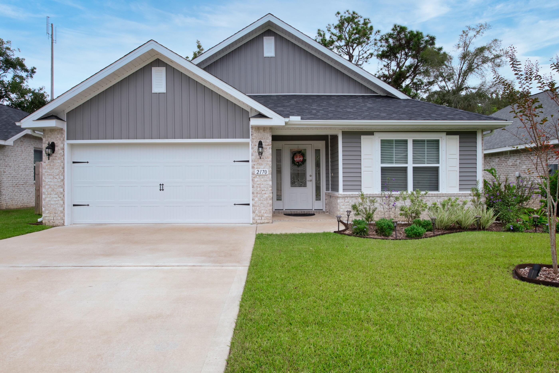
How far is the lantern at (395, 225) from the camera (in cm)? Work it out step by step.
Edge pixels: (396, 219), (395, 239)
Real size: about 38.3 cm
Size in the image = sqrt((396 - 395)^2 + (239 - 219)^2) = 20 px
Focal length: about 360 px
Distance = focal length * real size / size in the image = 360 * 38.3 / 20 = 689.4 cm
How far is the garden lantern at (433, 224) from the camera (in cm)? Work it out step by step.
Edge pixels: (430, 216), (434, 234)
Real size: about 39.3 cm
Size in the image = sqrt((434 - 430)^2 + (234 - 216)^2) = 18 px
Distance = focal length * real size / size in the image = 360 * 39.3 / 18 = 786.0 cm
